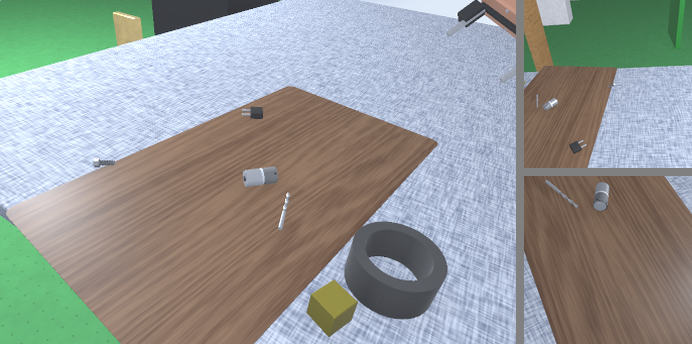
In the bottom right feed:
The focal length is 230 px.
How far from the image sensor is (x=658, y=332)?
0.34 meters

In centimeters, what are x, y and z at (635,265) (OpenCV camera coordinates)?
(4.5, 0.9, 38.8)

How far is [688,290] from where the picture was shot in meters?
0.40

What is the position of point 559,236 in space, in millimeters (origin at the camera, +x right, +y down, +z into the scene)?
(-79, -39, 361)

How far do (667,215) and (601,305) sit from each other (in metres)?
0.26

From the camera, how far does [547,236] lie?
352 mm

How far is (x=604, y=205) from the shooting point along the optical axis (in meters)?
0.41

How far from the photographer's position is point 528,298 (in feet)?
0.97

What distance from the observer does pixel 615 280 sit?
35.9 cm

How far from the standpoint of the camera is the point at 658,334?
1.116 feet

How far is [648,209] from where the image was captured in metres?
0.47

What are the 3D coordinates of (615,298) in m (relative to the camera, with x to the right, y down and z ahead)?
(0.012, 0.058, 0.343)

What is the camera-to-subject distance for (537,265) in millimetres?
322
